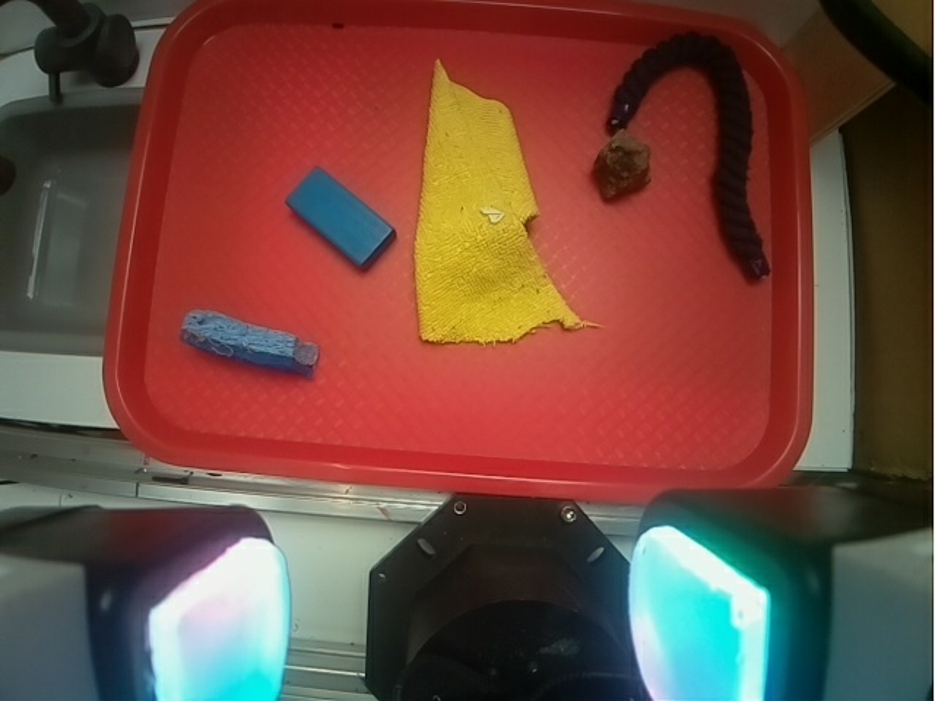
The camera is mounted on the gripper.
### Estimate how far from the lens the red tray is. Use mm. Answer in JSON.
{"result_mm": 287}

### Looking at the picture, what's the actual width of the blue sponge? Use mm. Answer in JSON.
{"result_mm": 22}

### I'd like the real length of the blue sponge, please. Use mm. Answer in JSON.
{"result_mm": 80}

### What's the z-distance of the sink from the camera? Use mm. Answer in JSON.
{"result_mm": 300}

